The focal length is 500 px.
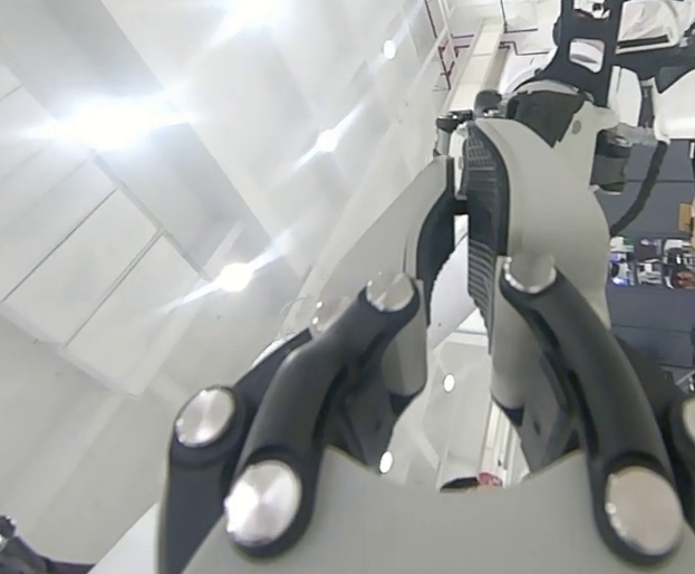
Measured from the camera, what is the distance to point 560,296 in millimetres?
79

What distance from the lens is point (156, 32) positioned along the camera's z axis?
3.366 m

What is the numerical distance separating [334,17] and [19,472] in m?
3.910

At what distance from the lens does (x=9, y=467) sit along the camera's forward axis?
11.425 feet

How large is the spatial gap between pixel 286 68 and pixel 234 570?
4.518 metres

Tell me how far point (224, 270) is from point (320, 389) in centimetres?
424.1

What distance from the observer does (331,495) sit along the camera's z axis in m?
0.072

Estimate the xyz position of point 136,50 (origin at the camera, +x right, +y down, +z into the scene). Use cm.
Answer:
(-134.8, -154.6, 329.4)

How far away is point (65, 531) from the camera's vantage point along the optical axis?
3706 millimetres

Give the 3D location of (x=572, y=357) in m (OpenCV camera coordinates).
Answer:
(0.034, 0.010, 0.074)

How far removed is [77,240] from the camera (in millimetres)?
3332

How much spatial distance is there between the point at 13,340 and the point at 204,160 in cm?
147.2

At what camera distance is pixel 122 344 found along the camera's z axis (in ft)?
12.109

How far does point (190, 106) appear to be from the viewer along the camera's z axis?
11.921 ft

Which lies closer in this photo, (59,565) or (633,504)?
(633,504)

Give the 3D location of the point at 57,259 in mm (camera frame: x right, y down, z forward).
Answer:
(-1573, -228, 3283)

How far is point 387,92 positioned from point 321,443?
5647mm

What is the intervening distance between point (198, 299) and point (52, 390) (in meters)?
0.891

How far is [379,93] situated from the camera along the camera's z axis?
5194 millimetres
